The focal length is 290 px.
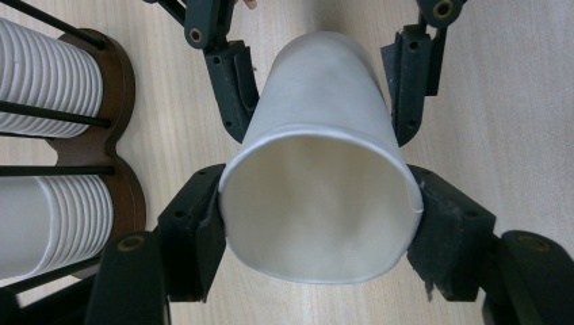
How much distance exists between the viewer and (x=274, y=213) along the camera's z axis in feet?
0.284

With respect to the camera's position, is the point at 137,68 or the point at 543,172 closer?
the point at 543,172

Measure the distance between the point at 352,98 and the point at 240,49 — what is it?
66 millimetres

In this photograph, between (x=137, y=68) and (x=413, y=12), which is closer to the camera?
(x=413, y=12)

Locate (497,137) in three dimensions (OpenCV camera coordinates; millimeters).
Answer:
(114, -14, 159)

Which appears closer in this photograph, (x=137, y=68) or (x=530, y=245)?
(x=530, y=245)

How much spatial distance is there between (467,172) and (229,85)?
13.7 centimetres

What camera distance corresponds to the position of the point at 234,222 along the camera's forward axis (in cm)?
7.7

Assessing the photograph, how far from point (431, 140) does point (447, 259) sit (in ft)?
0.401

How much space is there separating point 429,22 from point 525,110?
109 mm

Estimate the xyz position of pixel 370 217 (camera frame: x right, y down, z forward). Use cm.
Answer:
(2.3, 1.5, 8.2)

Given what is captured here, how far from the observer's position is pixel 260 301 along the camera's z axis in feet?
0.653

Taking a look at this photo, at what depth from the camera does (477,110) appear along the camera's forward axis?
0.162 metres

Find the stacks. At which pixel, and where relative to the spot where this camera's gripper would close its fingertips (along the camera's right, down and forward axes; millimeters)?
(46,80), offset (-169, -62, 79)

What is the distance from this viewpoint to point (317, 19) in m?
0.191

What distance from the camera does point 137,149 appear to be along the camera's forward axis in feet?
0.770

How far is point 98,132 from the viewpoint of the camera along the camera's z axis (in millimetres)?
231

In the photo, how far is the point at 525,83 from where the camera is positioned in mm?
155
